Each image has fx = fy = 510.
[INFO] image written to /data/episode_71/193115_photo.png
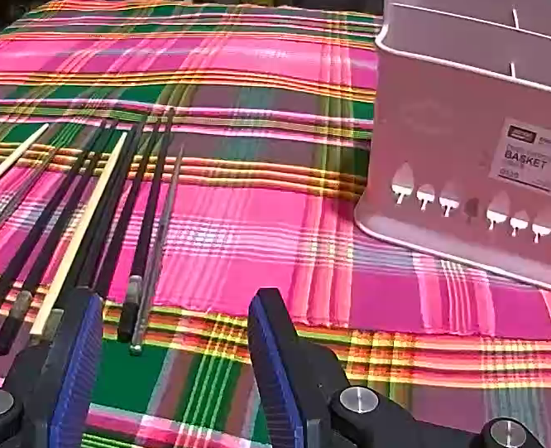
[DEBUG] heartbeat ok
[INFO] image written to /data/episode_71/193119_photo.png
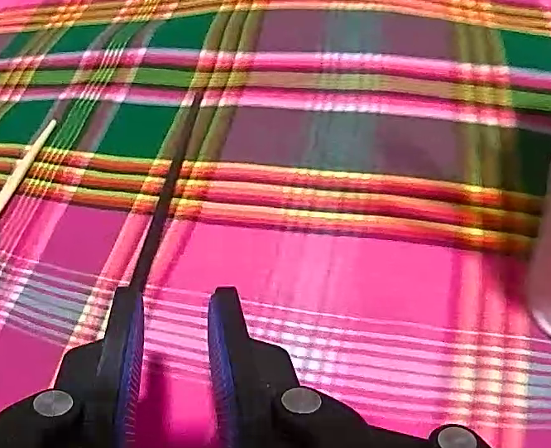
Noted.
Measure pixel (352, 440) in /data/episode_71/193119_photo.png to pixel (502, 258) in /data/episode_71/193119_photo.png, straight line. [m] Approximately 0.128 m.
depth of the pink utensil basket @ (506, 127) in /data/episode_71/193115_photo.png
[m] It's roughly 0.226 m from the lens.
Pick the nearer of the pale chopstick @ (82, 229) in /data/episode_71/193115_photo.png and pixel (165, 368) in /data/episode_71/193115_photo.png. Pixel (165, 368) in /data/episode_71/193115_photo.png, by the look of it.
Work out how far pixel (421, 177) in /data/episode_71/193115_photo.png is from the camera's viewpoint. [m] About 0.265 m from the camera.
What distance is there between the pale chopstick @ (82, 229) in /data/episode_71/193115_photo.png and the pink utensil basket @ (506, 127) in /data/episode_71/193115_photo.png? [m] I'd say 0.237 m.
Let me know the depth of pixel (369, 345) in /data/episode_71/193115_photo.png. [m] About 0.229 m from the camera.
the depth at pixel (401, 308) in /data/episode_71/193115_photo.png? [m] Roughly 0.244 m.
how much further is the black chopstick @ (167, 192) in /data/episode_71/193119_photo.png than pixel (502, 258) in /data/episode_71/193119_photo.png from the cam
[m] Roughly 0.036 m farther from the camera.
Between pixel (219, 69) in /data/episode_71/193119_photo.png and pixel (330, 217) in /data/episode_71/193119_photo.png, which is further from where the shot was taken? Farther: pixel (219, 69) in /data/episode_71/193119_photo.png
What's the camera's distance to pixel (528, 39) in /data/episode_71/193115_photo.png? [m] About 0.236 m from the camera.
